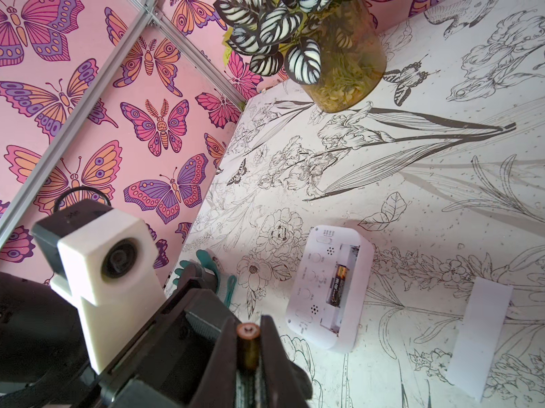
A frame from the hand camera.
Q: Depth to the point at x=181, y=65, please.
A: About 738 mm from the camera.
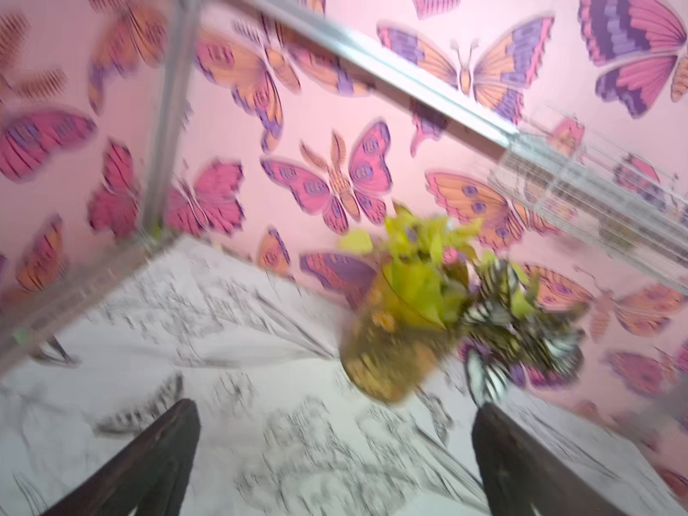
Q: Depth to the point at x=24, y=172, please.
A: About 286 mm from the camera.
